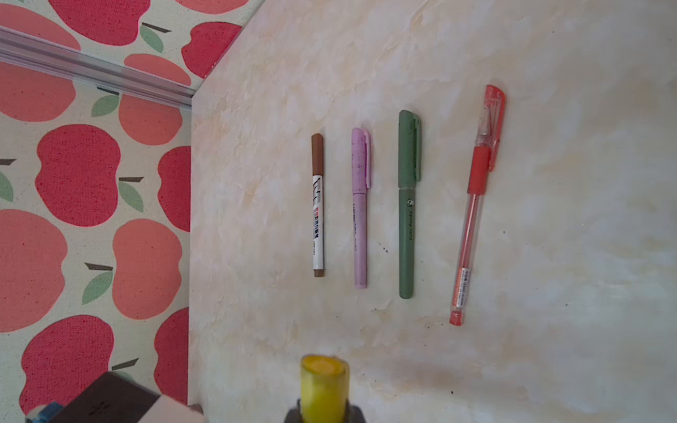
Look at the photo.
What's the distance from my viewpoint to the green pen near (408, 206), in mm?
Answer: 275 millimeters.
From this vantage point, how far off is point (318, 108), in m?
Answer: 0.392 meters.
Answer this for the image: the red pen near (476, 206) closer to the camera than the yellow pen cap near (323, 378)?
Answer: No.
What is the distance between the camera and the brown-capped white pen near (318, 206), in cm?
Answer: 36.5 centimeters.
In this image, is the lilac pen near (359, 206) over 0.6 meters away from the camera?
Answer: No.
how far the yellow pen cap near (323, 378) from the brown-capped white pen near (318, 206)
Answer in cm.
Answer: 29.0 centimeters.
